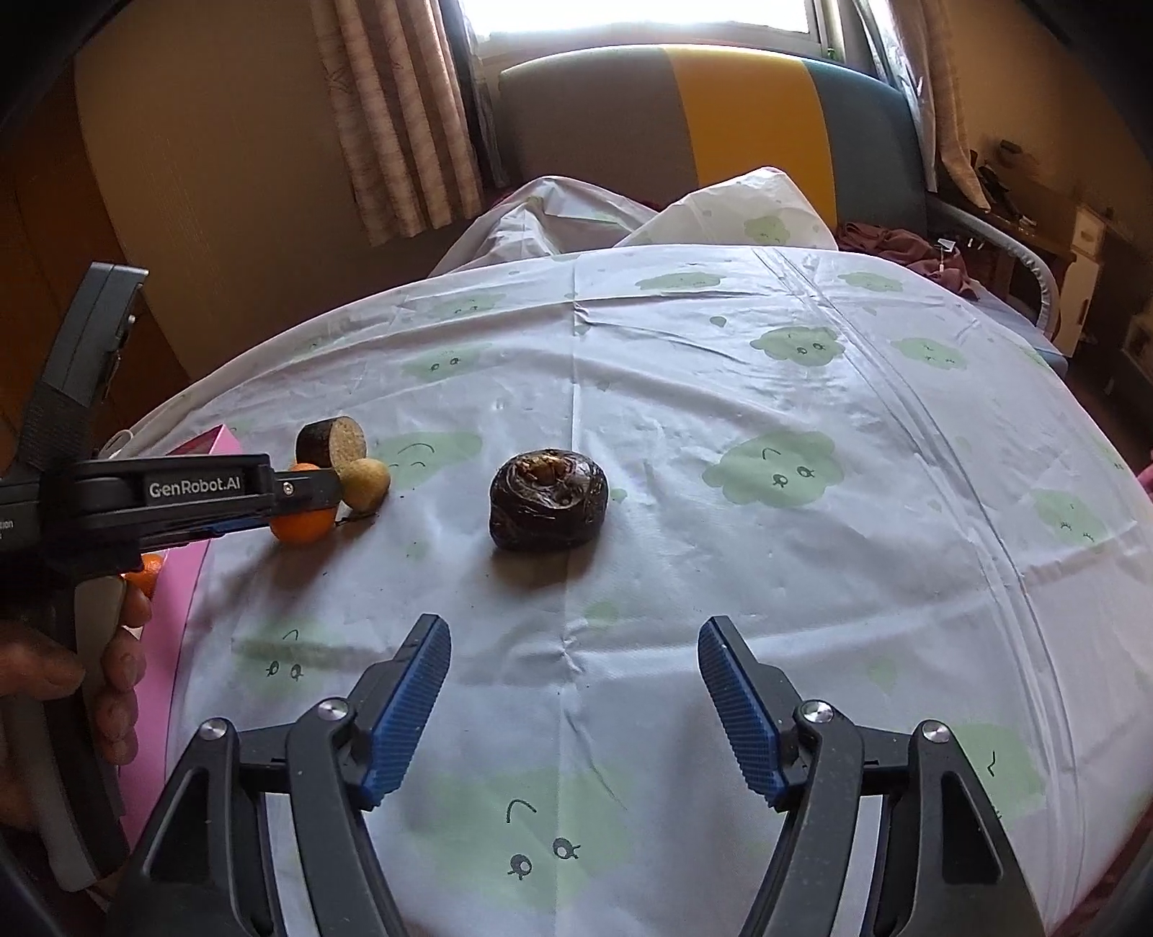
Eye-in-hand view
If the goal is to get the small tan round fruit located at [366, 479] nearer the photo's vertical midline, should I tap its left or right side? left
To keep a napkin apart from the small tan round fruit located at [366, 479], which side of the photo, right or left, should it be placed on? right
